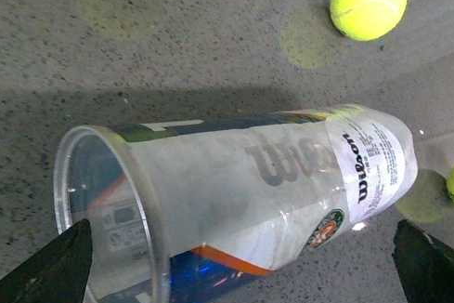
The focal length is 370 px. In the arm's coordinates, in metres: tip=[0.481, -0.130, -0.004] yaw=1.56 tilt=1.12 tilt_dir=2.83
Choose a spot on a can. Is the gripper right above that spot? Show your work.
Can: at (199, 206)
Going straight down, the gripper lands at: (201, 251)
Gap right in the image ~ -0.002 m
Gap up in the image ~ 0.013 m
Image right, in the arm's axes = (cos(yaw), sin(yaw)) = (cos(1.56), sin(1.56)) = (0.011, 1.000)
Image up, in the arm's axes = (-sin(yaw), cos(yaw)) = (-1.000, 0.011)
Move = gap right * image right + gap up * image up = -0.002 * (0.011, 1.000) + 0.013 * (-1.000, 0.011) = (-0.013, -0.002) m
New position = tip + move = (0.481, -0.130) + (-0.013, -0.002) = (0.468, -0.132) m
Length of the move = sqrt((-0.013)**2 + (-0.002)**2) = 0.013 m
Lined up (within 0.02 m)? 0.013 < 0.02, so yes
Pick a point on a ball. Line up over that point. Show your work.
Ball: at (368, 0)
Going straight down, the gripper lands at: (201, 251)
Gap right in the image ~ 0.172 m
Gap up in the image ~ 0.250 m
Image right, in the arm's axes = (cos(yaw), sin(yaw)) = (cos(1.56), sin(1.56)) = (0.011, 1.000)
Image up, in the arm's axes = (-sin(yaw), cos(yaw)) = (-1.000, 0.011)
Move = gap right * image right + gap up * image up = 0.172 * (0.011, 1.000) + 0.250 * (-1.000, 0.011) = (-0.248, 0.175) m
New position = tip + move = (0.481, -0.130) + (-0.248, 0.175) = (0.233, 0.045) m
Length of the move = sqrt((-0.248)**2 + 0.175**2) = 0.304 m
Lined up already (within 0.02 m)? 0.304 >= 0.02, so no
